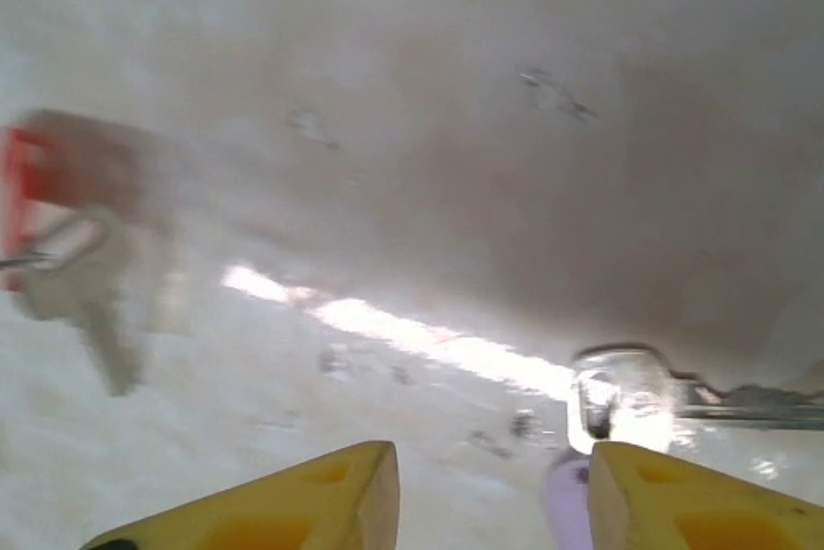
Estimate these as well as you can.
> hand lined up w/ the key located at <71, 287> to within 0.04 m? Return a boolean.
False
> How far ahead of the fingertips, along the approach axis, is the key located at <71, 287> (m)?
0.070 m
